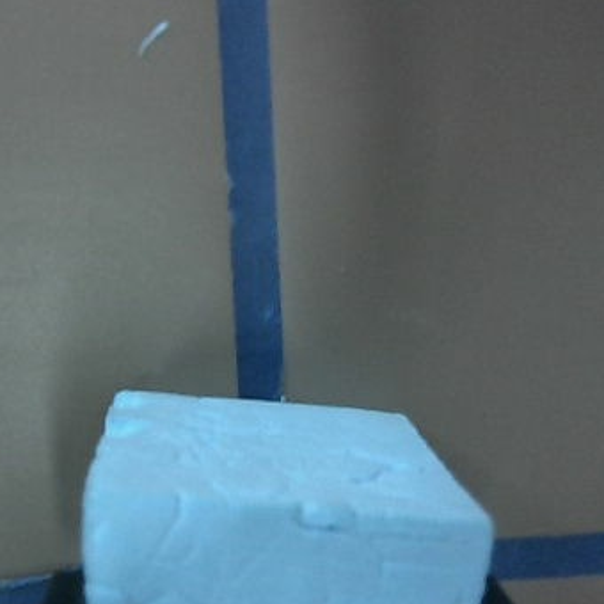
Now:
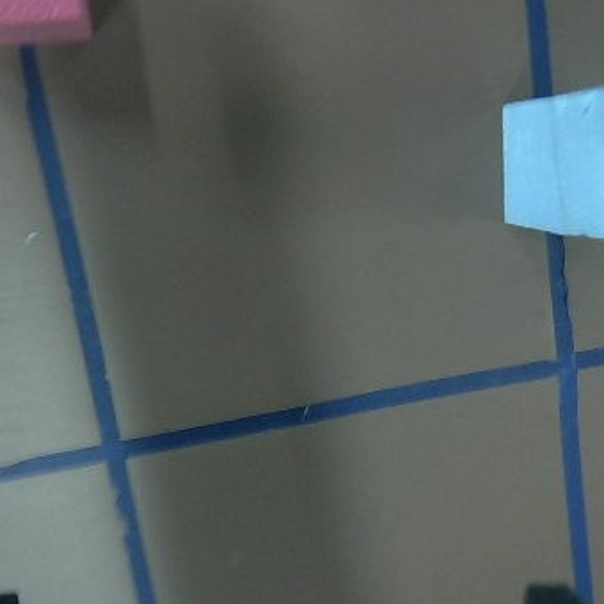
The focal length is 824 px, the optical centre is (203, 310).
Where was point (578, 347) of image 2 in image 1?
out of view
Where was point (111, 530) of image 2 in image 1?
out of view
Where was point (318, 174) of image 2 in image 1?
out of view
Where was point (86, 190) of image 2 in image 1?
out of view
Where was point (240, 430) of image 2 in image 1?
[573, 557]
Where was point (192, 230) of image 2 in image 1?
[548, 64]
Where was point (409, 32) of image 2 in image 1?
out of view
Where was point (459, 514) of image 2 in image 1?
out of view
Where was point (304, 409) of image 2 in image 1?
out of view
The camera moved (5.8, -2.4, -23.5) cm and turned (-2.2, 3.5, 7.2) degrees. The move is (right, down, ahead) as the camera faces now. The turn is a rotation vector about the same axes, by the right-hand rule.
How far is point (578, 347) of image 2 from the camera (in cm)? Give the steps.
Match in image 1: out of view, so can't triangulate
Depth by eye ~ 43.2 cm
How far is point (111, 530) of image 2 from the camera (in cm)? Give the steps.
Match in image 1: out of view, so can't triangulate
Depth by eye ~ 43.0 cm
